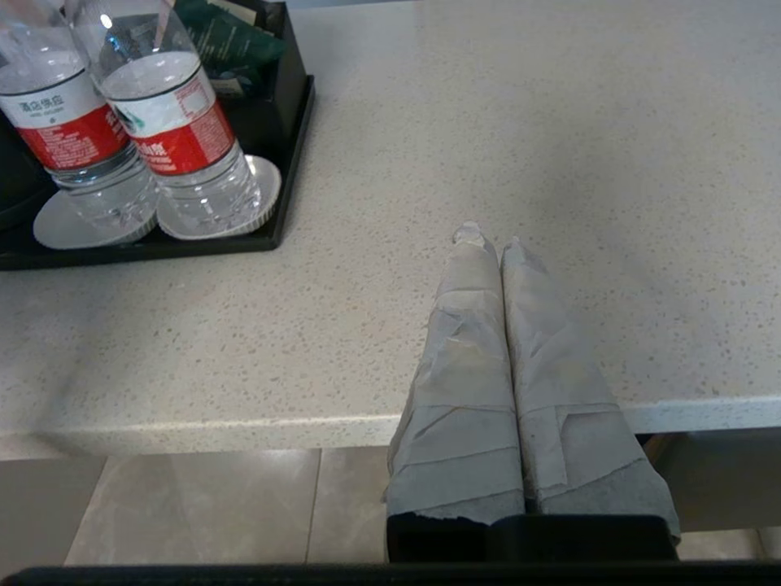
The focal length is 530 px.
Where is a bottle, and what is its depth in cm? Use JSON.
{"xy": [130, 33], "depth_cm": 29.4}
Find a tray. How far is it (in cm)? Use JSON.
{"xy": [7, 251], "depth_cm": 37.9}
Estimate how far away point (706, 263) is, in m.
0.333
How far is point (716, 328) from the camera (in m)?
0.303
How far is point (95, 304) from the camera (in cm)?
33.0
